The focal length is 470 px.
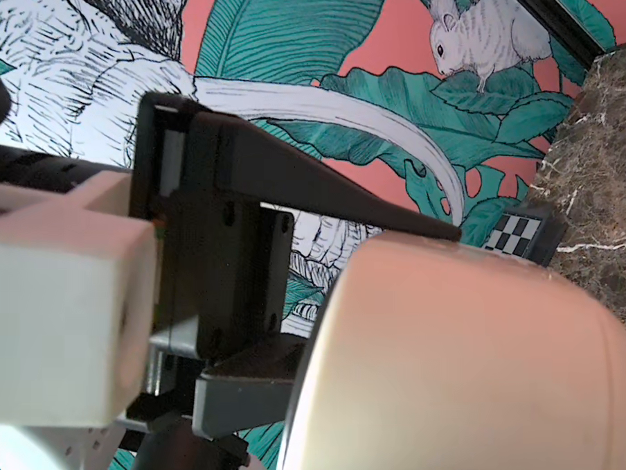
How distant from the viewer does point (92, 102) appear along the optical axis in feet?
2.387

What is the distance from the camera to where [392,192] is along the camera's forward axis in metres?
0.782

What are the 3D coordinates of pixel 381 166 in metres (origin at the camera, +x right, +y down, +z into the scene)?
(0.117, -0.102, 0.775)

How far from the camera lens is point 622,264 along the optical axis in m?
0.482

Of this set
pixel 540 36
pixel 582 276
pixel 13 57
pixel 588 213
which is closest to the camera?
pixel 582 276

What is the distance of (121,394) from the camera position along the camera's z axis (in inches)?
4.12

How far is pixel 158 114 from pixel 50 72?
0.635 m

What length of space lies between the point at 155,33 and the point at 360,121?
0.286m

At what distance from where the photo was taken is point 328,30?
2.434ft

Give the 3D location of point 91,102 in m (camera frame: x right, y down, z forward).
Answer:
(-0.270, -0.153, 0.727)

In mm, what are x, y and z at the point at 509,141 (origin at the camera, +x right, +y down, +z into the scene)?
(348, -155, 789)

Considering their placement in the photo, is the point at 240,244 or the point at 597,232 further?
the point at 597,232

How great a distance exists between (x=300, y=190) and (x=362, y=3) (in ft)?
2.194

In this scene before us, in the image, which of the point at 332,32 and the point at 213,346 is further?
the point at 332,32

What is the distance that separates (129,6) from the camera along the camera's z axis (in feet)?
2.354

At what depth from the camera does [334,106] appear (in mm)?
756

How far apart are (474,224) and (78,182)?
0.731 m

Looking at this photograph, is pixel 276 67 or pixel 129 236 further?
pixel 276 67

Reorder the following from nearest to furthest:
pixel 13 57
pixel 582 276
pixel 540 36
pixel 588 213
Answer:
pixel 582 276
pixel 588 213
pixel 13 57
pixel 540 36

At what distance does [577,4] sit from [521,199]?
30.1 cm

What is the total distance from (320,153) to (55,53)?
1.110 feet

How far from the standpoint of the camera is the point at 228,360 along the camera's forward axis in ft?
0.559

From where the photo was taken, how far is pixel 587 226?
56.7 centimetres
